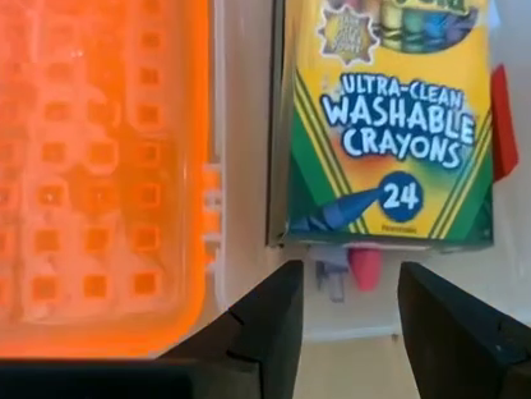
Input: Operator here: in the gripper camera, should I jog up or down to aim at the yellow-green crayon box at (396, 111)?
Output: Up.
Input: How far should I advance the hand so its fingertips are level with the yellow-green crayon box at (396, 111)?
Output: Approx. 4.2cm.
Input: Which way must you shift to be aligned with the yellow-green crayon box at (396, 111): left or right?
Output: Right.
